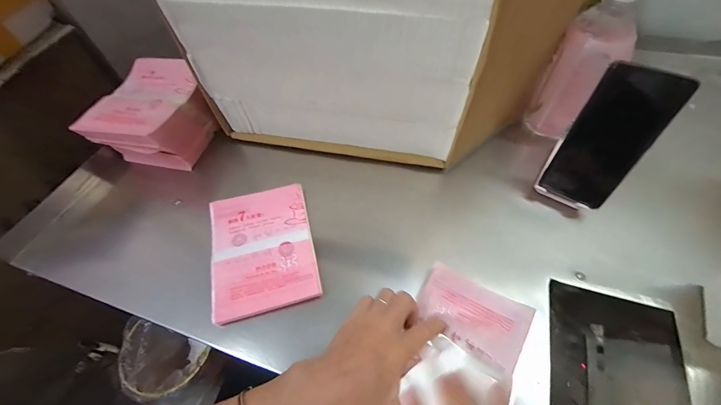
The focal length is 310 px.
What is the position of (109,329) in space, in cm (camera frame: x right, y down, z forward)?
(-69.7, 35.4, 85.2)

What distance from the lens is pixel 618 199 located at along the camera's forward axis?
42.4 cm

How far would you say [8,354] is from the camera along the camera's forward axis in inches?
27.26

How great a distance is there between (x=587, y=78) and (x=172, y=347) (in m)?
1.078

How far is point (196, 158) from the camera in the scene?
478 millimetres

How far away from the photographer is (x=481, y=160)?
479 mm

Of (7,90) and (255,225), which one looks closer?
(255,225)

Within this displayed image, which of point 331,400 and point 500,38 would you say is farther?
point 500,38

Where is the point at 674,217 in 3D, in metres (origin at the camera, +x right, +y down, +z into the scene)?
(0.410, 0.020, 0.400)

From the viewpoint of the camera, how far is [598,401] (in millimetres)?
426

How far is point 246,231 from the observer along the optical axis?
0.404m

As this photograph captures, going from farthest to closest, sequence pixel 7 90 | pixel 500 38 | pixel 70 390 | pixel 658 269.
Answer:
pixel 70 390, pixel 7 90, pixel 658 269, pixel 500 38

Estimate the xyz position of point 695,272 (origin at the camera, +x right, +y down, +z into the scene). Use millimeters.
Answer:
(385, 81, 352)

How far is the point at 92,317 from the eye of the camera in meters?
0.809

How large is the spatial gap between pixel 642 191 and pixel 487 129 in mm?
225

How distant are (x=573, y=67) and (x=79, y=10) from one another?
2.576ft

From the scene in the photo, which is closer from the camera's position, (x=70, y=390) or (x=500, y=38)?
(x=500, y=38)

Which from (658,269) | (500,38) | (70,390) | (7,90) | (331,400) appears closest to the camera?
(331,400)

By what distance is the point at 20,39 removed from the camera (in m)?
0.539

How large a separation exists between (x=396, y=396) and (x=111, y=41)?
85.6cm

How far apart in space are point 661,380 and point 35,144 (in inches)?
41.35

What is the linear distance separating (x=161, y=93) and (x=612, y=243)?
655 mm

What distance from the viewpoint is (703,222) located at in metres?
0.389
